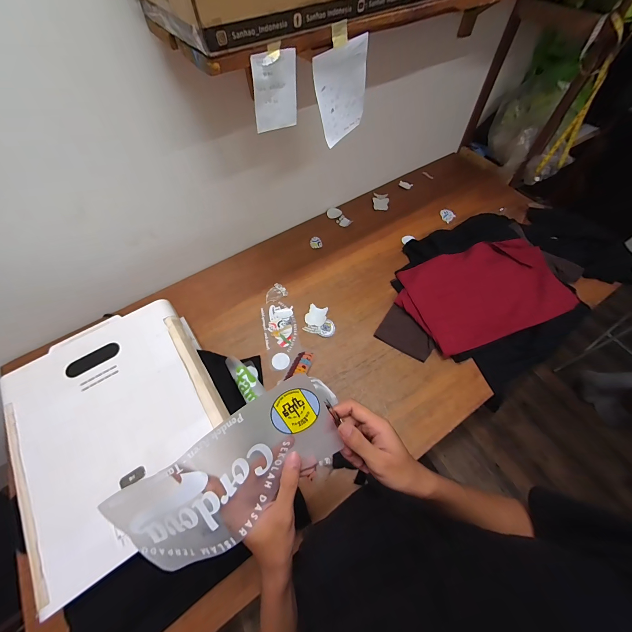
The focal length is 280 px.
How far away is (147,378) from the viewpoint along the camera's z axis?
0.67 meters

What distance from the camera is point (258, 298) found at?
98.1cm

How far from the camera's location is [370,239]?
112.0 cm

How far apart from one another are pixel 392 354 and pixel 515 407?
1168 millimetres

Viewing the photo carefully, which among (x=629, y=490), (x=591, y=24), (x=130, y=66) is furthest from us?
(x=629, y=490)

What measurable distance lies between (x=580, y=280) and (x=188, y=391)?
1293 millimetres

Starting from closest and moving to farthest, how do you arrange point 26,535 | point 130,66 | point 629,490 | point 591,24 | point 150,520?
point 150,520
point 26,535
point 130,66
point 591,24
point 629,490

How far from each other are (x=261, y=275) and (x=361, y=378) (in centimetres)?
51.4

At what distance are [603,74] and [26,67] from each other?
1.56 metres

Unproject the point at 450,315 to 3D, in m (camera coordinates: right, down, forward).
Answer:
(0.422, -0.001, 0.886)

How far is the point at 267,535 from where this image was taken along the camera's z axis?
0.29 meters

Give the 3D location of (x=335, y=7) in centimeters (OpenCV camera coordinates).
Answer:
(3.0, -46.6, 42.7)

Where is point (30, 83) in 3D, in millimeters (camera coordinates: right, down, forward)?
(-591, -481, 584)

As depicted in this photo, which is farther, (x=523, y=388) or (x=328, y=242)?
(x=523, y=388)

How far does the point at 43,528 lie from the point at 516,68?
2022 mm

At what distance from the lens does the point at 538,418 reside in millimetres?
1538

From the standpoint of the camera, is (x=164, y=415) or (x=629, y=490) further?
(x=629, y=490)

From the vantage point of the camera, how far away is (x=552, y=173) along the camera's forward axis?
3.827 ft

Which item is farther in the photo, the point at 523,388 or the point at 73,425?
the point at 523,388

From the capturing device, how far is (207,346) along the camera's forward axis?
884 mm

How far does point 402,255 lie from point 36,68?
1055mm

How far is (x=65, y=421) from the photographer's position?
616 mm

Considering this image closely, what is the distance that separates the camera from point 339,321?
0.93m
